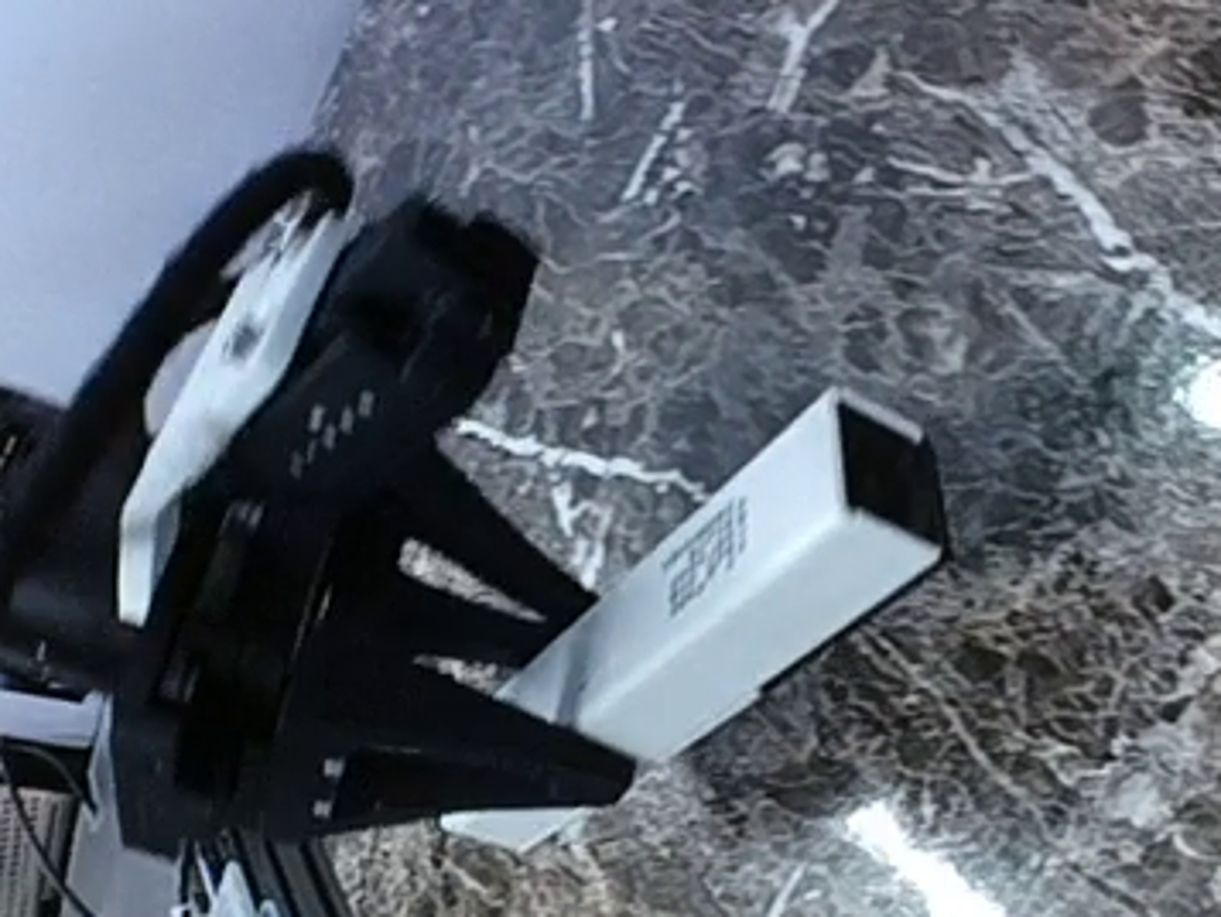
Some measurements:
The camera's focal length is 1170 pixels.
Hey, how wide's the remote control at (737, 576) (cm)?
3.3

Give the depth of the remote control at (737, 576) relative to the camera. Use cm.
20.1

